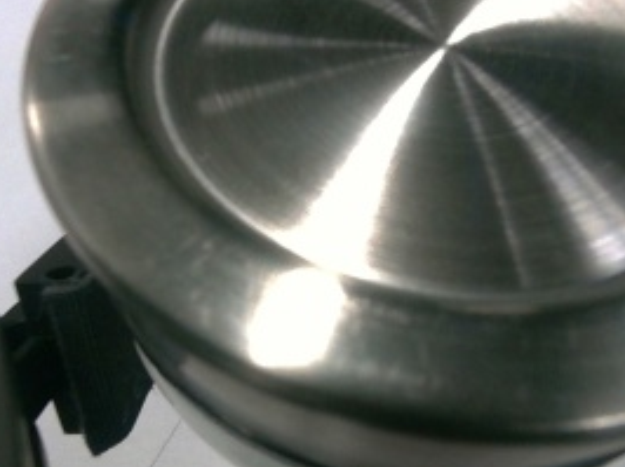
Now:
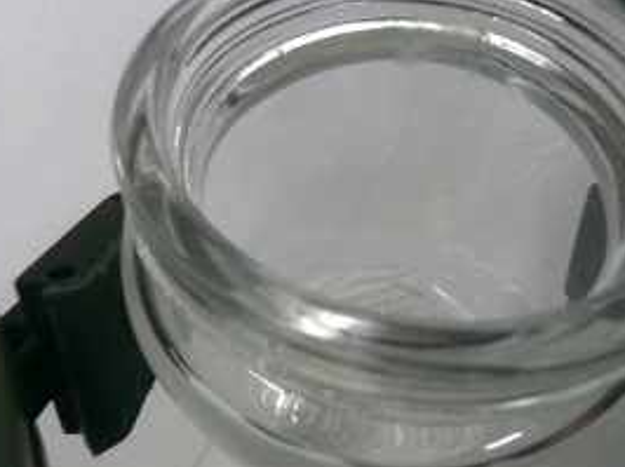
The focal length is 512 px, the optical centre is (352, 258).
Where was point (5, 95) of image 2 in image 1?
out of view
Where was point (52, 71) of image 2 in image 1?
[9, 54]
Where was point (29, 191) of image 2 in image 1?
out of view
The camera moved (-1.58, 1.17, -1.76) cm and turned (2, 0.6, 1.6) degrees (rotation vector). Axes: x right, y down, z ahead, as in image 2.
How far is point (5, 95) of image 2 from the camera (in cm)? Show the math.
In image 1: out of view, so can't triangulate
Depth by eye ≈ 26.1 cm
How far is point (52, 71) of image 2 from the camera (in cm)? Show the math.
In image 1: (9, 54)
Lens distortion: small
Corrected for the turn = (9, 54) rotated by (-2, -0.6, -1.6) degrees = (0, 83)
Parallax in x = 0 - 52 = -52 px
Pixels from centre = 0 - 352 = -352 px
Depth = (focal length · move right - pixels from centre · move ahead) / parallax = (512 · (-1.58) - (-352) · (-1.76)) / (-52) = (-808.96 - 619.52) / (-52) = -1428.48 / (-52) = 27.5 cm
